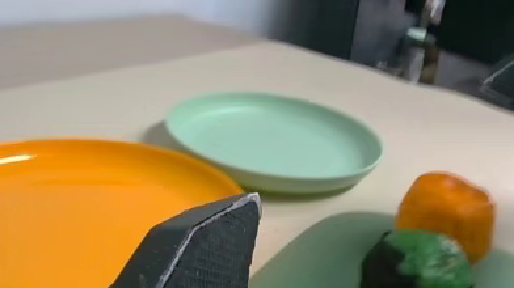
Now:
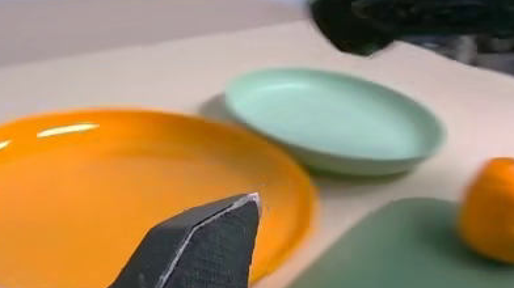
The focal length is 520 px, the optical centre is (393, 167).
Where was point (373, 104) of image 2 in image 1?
[315, 125]
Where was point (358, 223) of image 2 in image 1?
[297, 239]
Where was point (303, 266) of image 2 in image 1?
hidden
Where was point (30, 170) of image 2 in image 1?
out of view
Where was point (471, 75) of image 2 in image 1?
[415, 93]
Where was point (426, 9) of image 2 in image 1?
moved
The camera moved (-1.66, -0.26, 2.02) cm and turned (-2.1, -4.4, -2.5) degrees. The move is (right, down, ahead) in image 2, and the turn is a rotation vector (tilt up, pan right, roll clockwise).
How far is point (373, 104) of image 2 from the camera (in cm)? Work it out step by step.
Same point in image 1: (315, 125)
Lens distortion: small
Without the rotation = (315, 125) rotated by (2.1, 4.4, 2.5) degrees = (358, 104)
Disparity in x = 358 − 373 = -15 px
Pixels from centre = 358 − 393 = -35 px
Depth = (focal length × move right − pixels from centre × move ahead) ÷ disparity = (520 × (-1.66) − (-35) × 2.02) ÷ (-15) = (-863.2 − (-70.7)) ÷ (-15) = -792.5 ÷ (-15) = 52.8 cm
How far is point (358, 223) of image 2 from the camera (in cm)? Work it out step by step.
Same point in image 1: (297, 239)
Lens distortion: small
Without the rotation = (297, 239) rotated by (2.1, 4.4, 2.5) degrees = (336, 216)
Disparity in x = 336 − 358 = -22 px
Pixels from centre = 336 − 393 = -57 px
Depth = (focal length × move right − pixels from centre × move ahead) ÷ disparity = (520 × (-1.66) − (-57) × 2.02) ÷ (-22) = (-863.2 − (-115.14)) ÷ (-22) = -748.06 ÷ (-22) = 34.0 cm
